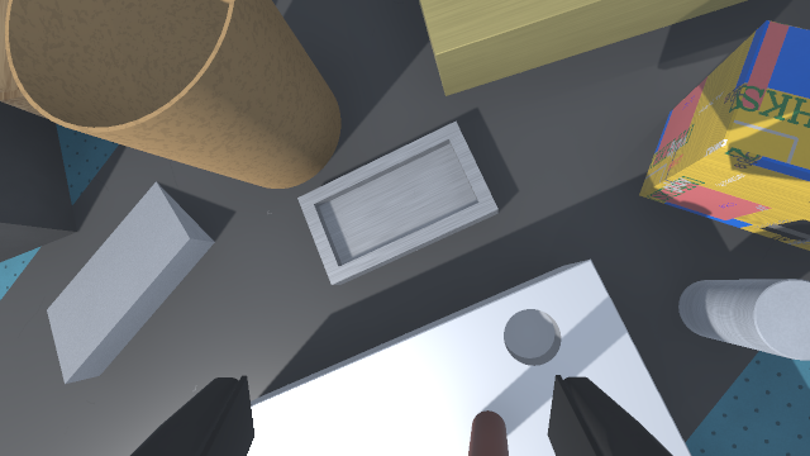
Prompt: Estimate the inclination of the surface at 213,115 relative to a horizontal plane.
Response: 87 deg

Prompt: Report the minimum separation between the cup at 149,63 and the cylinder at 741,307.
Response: 20.2 cm

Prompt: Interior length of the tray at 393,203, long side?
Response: 8.4 cm

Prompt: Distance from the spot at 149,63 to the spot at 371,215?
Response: 13.6 cm

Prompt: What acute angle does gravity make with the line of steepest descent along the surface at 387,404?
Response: 90 deg

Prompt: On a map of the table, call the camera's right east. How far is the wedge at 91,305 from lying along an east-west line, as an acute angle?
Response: 48 deg

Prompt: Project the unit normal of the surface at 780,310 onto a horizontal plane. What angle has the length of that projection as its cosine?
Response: 90 deg

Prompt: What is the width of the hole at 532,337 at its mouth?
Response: 2.2 cm

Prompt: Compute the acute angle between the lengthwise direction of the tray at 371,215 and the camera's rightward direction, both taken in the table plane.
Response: 23 deg

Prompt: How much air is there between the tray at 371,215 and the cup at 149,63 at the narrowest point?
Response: 1.2 cm

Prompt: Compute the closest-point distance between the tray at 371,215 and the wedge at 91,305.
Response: 6.6 cm

